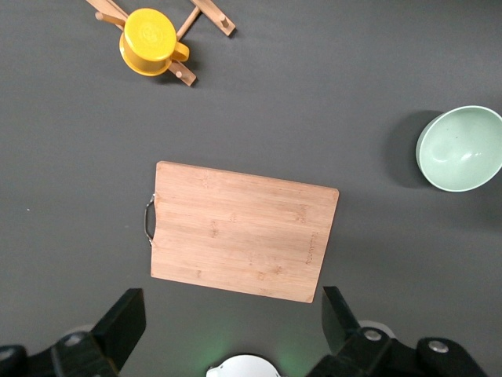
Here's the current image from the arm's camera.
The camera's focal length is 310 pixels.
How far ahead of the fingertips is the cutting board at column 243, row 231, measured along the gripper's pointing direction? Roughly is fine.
About 40 cm.
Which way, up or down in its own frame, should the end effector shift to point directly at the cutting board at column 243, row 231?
Down.
